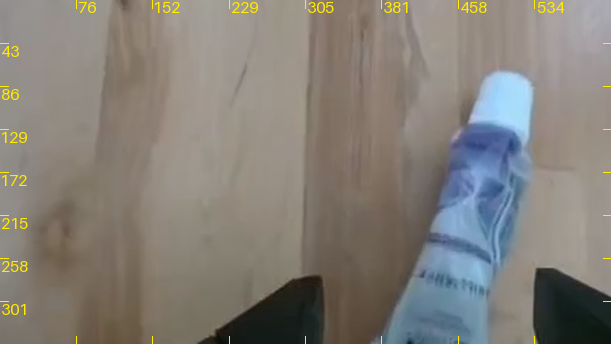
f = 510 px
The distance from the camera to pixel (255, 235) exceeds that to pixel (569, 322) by 4.1 cm.
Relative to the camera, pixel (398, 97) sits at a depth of 14.1 cm.
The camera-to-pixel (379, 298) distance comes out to 12.9 cm.
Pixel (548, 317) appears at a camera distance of 9.0 cm.
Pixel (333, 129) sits 13.4 cm from the camera.
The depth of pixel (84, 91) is 11.9 cm.
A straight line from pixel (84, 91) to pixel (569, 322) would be 10.8 cm long.
